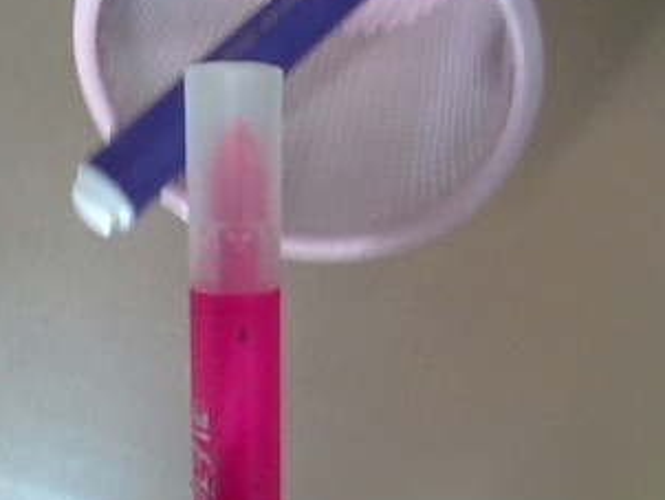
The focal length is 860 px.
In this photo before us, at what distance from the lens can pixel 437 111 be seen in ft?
0.629

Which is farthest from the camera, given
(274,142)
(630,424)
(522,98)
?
(630,424)

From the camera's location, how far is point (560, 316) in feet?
1.113

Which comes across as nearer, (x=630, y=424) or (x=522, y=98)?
(x=522, y=98)

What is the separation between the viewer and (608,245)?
12.25 inches

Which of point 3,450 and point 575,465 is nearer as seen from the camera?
point 575,465

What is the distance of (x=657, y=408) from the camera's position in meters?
0.370

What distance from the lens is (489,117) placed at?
170 mm

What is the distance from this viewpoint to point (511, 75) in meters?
0.160

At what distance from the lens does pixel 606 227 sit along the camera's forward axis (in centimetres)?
30.6

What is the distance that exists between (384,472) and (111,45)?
315 mm

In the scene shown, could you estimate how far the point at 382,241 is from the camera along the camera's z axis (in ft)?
0.605

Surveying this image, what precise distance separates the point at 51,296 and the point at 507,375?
0.203 m

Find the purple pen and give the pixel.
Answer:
[254, 47]

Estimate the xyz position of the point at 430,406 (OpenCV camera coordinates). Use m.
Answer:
(0.045, 0.072, 0.391)

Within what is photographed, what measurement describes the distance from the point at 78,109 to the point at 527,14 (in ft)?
0.648

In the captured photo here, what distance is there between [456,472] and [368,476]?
47 mm

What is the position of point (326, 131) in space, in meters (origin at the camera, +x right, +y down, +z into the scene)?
(-0.001, -0.027, 0.202)

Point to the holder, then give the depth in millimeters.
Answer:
[472, 188], 172 millimeters
